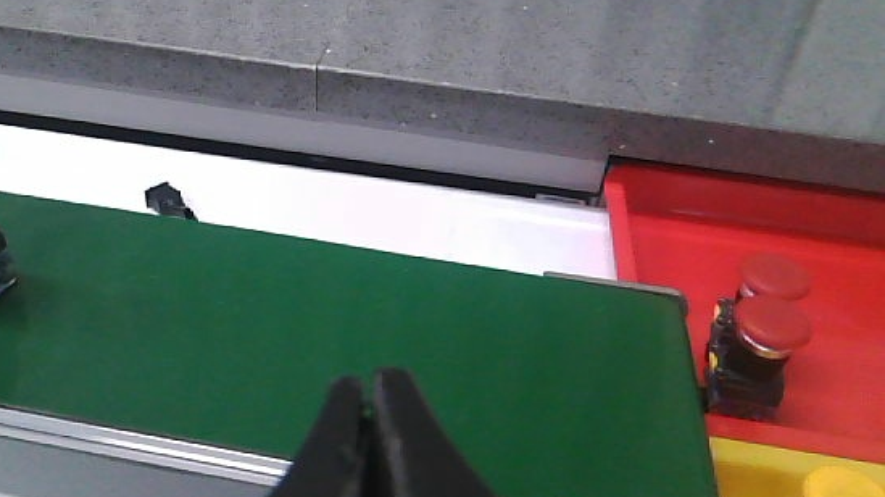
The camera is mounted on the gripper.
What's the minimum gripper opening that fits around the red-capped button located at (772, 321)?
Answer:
Approximately 4 cm
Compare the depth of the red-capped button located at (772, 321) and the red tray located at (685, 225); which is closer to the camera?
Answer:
The red-capped button
